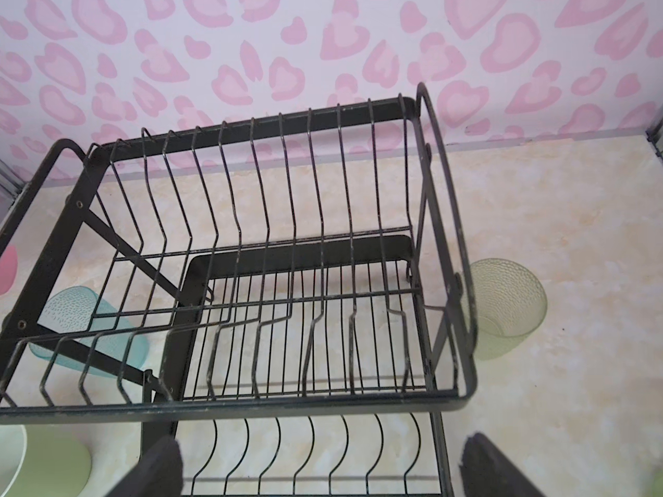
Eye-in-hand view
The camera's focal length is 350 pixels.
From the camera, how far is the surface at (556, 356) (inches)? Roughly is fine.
About 15 in from the camera.
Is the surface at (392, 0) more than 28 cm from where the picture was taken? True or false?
True
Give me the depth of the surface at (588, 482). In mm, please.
325 mm, roughly.
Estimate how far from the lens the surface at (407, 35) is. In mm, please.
479 mm or so.
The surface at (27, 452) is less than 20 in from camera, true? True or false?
True
